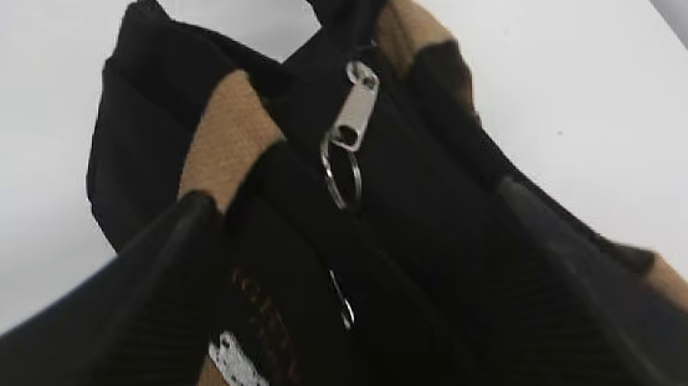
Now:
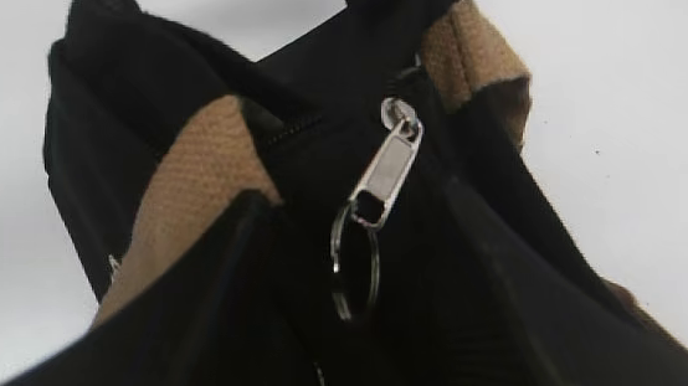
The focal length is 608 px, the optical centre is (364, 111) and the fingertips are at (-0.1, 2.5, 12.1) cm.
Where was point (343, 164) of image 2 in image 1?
[324, 109]
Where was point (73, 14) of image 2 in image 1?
[122, 30]
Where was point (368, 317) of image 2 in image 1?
[357, 206]
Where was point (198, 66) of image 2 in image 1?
[213, 53]
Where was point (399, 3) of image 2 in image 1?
[354, 5]
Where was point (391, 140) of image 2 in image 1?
[356, 89]
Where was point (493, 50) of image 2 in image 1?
[424, 23]
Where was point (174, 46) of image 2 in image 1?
[196, 40]
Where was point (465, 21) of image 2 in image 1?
[400, 5]
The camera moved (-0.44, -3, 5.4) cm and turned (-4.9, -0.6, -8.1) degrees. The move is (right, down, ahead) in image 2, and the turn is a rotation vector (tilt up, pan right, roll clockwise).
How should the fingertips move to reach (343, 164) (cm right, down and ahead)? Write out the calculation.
Match in image 1: (324, 109)
Lens distortion: small
Without the rotation = (324, 109) rotated by (4.9, 0.6, 8.1) degrees = (335, 52)
Disparity in y = 52 − 164 = -112 px
Pixels from centre = 52 − 111 = -59 px
Depth = (focal length × move down − pixels from centre × move ahead) / disparity = (608 × (-3) − (-59) × 5.4) / (-112) = (-1824 − (-318.6)) / (-112) = -1505.4 / (-112) = 13.4 cm
Right of the camera = (x − centre x) × depth / focal length = (343 − 364) × 13.4 / 608 = -0.5 cm
Down from the camera = (y − centre y) × depth / focal length = (164 − 111) × 13.4 / 608 = 1.2 cm
Offset = (right, down, depth) − fingertips = (-0.5, 1.2, 13.4) − (-0.1, 2.5, 12.1) = (-0.4, -1.3, 1.3) cm
Would the fingertips close on that exact spot? no
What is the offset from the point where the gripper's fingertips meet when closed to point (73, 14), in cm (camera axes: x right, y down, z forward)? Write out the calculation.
Match in image 1: (122, 30)
Lens distortion: small
Without the rotation = (122, 30) rotated by (4.9, 0.6, 8.1) degrees = (143, -57)
Disparity in y = -57 − 14 = -71 px
Pixels from centre = -57 − 111 = -168 px
Depth = (focal length × move down − pixels from centre × move ahead) / disparity = (608 × (-3) − (-168) × 5.4) / (-71) = (-1824 − (-907.2)) / (-71) = -916.8 / (-71) = 12.9 cm
Right of the camera = (x − centre x) × depth / focal length = (73 − 364) × 12.9 / 608 = -6.2 cm
Down from the camera = (y − centre y) × depth / focal length = (14 − 111) × 12.9 / 608 = -2.1 cm
Offset = (right, down, depth) − fingertips = (-6.2, -2.1, 12.9) − (-0.1, 2.5, 12.1) = (-6.1, -4.6, 0.8) cm
Would the fingertips close on that exact spot? no
